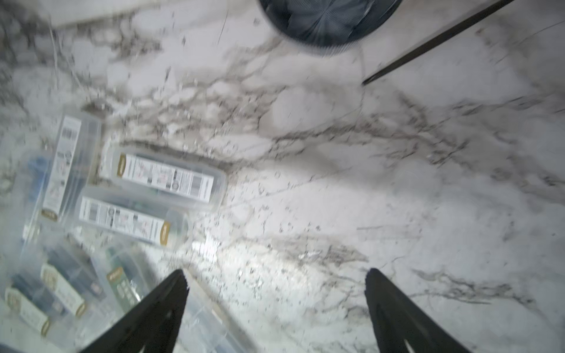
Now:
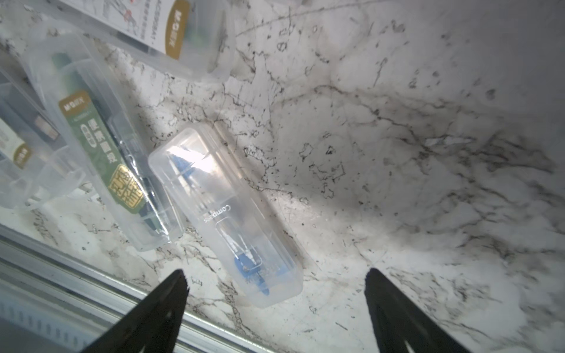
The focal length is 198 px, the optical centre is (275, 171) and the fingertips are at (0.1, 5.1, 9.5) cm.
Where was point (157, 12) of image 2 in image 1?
[156, 228]
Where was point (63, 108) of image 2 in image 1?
[108, 277]
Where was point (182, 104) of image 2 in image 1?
[171, 260]
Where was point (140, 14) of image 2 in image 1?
[149, 230]
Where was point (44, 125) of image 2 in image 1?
[95, 287]
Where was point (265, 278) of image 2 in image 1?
out of view
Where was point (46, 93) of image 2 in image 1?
[100, 269]
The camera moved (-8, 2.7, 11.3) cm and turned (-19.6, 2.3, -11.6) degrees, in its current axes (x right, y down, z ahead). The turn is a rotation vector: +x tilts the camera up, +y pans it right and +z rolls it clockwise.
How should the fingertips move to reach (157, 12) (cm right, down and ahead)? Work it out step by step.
Match in image 1: (156, 228)
Lens distortion: small, but non-square pixels can throw off triangulation
Depth by eye ≈ 9.4 cm
Right of the camera ≈ -5.6 cm
Down from the camera ≈ -7.1 cm
Offset = (right, down, depth) - fingertips = (-5.6, -7.1, 9.4) - (0.1, 5.1, 9.5) = (-5.7, -12.2, -0.1) cm
Between the fingers? no
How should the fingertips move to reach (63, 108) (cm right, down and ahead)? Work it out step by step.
Match in image 1: (108, 277)
Lens distortion: small, but non-square pixels can throw off triangulation
Depth by eye ≈ 11.7 cm
Right of the camera ≈ -12.6 cm
Down from the camera ≈ -3.5 cm
Offset = (right, down, depth) - fingertips = (-12.6, -3.5, 11.7) - (0.1, 5.1, 9.5) = (-12.7, -8.6, 2.2) cm
Between the fingers? no
